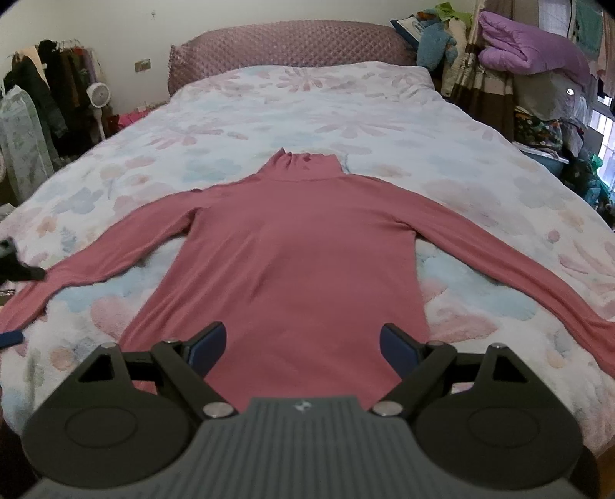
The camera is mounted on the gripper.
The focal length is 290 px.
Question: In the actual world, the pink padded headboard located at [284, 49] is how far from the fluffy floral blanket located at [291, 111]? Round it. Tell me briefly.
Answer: Straight line: 42in.

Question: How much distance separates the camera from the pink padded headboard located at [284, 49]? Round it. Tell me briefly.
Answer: About 67in from the camera.

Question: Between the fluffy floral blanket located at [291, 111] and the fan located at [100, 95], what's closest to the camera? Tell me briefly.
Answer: The fluffy floral blanket, I think.

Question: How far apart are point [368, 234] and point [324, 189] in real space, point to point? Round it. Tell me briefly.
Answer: Roughly 6in in a straight line.

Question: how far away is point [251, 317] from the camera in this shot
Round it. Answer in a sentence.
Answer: Its depth is about 13in.

